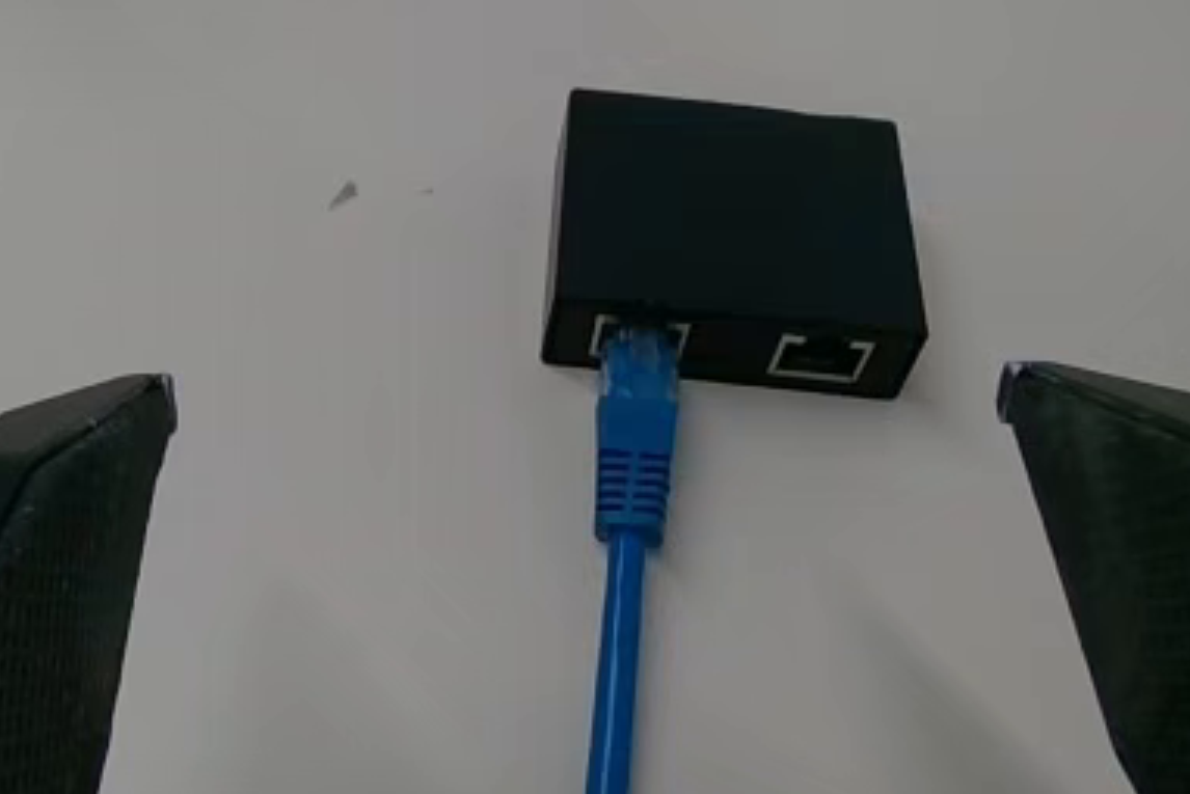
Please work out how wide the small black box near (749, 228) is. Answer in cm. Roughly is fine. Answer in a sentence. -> Width-wise, the small black box near (749, 228) comes in at 5 centimetres.
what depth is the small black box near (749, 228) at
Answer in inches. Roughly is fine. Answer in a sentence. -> The small black box near (749, 228) has a depth from the camera of 7 inches.
